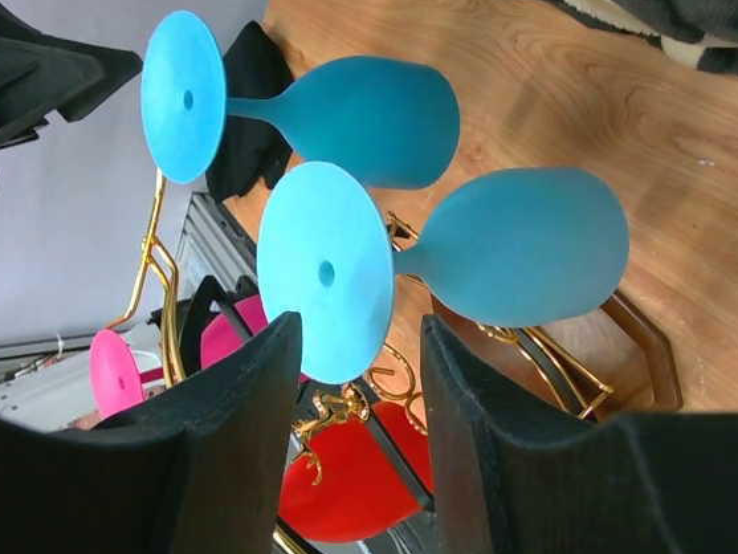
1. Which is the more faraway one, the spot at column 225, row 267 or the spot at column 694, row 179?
The spot at column 225, row 267.
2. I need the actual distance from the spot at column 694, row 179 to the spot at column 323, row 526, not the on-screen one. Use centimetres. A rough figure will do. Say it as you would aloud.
Thirty-three centimetres.
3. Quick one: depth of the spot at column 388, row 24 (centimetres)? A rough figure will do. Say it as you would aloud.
Fifty-two centimetres.
